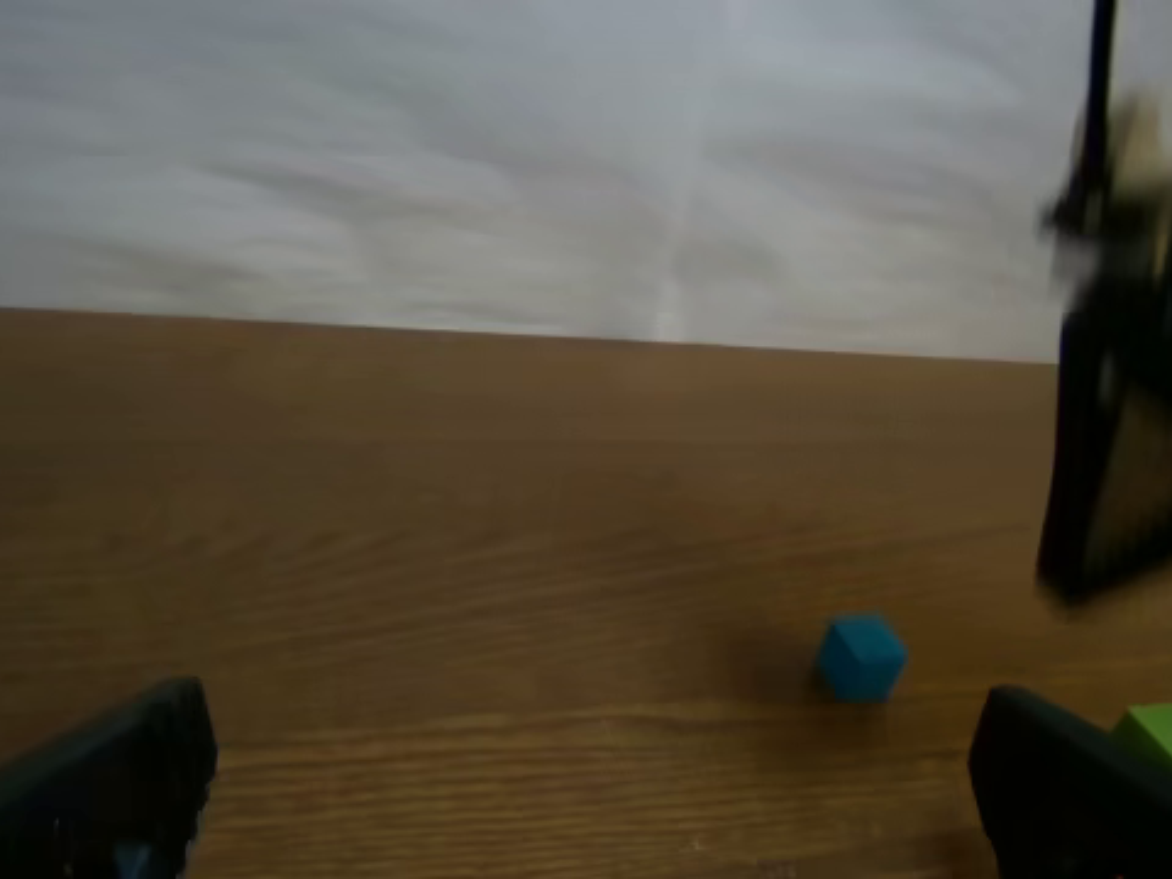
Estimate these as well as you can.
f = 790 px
Please report the distance between the lens and the blue cube @ (863, 658).
~34.8cm
gripper aperture needed for the blue cube @ (863, 658)?
~3.9cm
